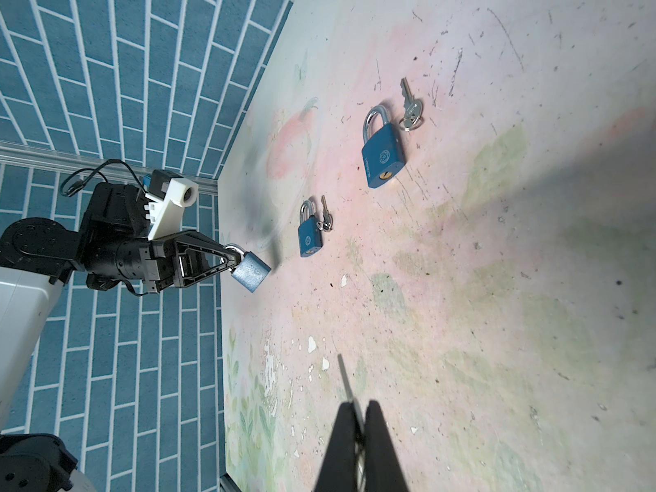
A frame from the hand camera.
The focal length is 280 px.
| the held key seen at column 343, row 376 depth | 27.7 cm |
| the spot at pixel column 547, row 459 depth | 12.6 cm |
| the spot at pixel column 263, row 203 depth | 51.2 cm |
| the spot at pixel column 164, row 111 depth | 62.5 cm |
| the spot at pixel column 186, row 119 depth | 65.2 cm |
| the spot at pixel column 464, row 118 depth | 17.9 cm |
